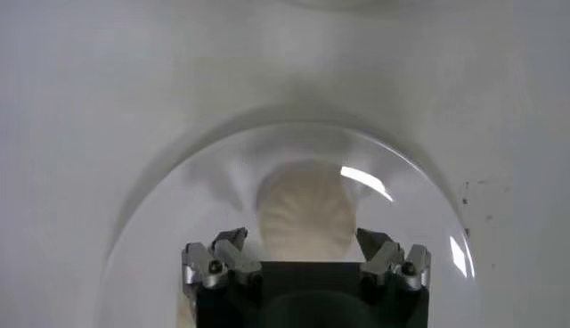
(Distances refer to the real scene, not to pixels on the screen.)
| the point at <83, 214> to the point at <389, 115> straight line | 27cm |
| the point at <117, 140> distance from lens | 24cm |
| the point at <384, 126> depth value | 27cm |
